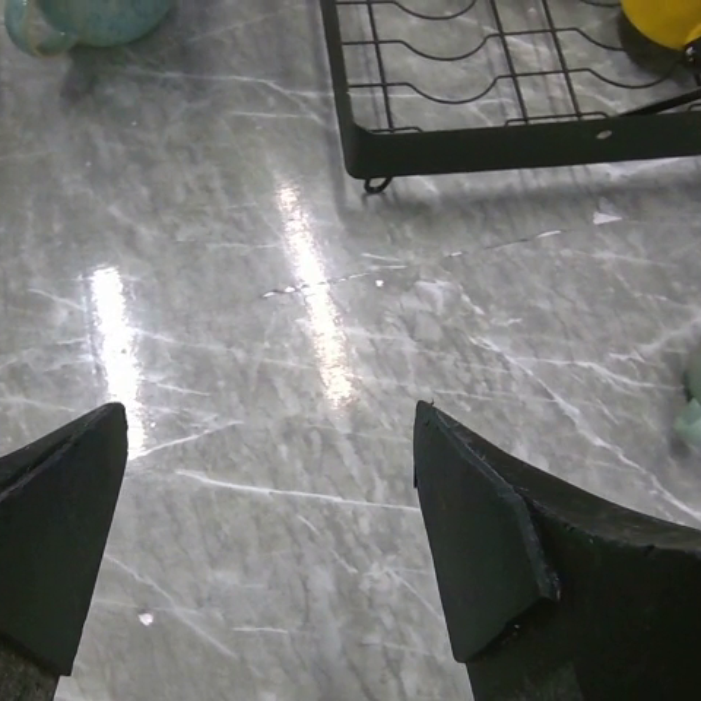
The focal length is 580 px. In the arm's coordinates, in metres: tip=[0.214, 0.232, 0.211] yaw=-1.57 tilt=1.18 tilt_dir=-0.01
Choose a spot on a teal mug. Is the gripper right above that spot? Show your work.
Teal mug: at (92, 22)
Going straight down, the gripper lands at: (279, 479)
Error right in the picture ≈ -0.128 m
Error up in the picture ≈ 0.301 m
Picture right, in the arm's axes = (cos(yaw), sin(yaw)) = (cos(-1.57), sin(-1.57)) = (0.001, -1.000)
Picture up, in the arm's axes = (-sin(yaw), cos(yaw)) = (1.000, 0.001)
Move = error right * picture right + error up * picture up = -0.128 * (0.001, -1.000) + 0.301 * (1.000, 0.001) = (0.301, 0.128) m
Goal = tip + move = (0.214, 0.232) + (0.301, 0.128) = (0.515, 0.360) m
Distance to move = sqrt(0.301^2 + 0.128^2) = 0.327 m
Lined up (within 0.02 m)? 0.327 >= 0.02, so no
